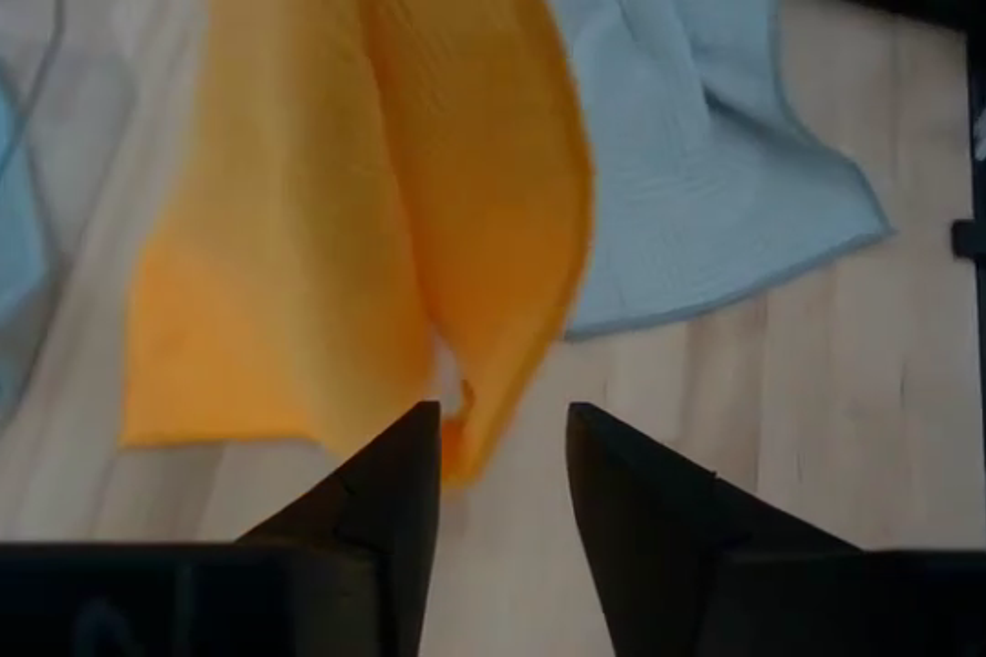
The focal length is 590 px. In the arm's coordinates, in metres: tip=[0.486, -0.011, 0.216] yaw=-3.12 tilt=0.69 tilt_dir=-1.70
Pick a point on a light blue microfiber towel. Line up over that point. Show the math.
Light blue microfiber towel: at (734, 203)
Spot straight below the gripper: (430, 504)
Offset right in the image ≈ 0.191 m
Offset up in the image ≈ 0.186 m
Image right, in the arm's axes = (cos(yaw), sin(yaw)) = (cos(-3.12), sin(-3.12)) = (-1.000, -0.022)
Image up, in the arm's axes = (-sin(yaw), cos(yaw)) = (0.022, -1.000)
Move = offset right × image right + offset up × image up = 0.191 × (-1.000, -0.022) + 0.186 × (0.022, -1.000) = (-0.187, -0.190) m
New position = tip + move = (0.486, -0.011) + (-0.187, -0.190) = (0.299, -0.201) m
Distance to move = √((-0.187)² + (-0.190)²) = 0.267 m
Lined up before the move (within 0.02 m)? 0.267 ≥ 0.02, so no
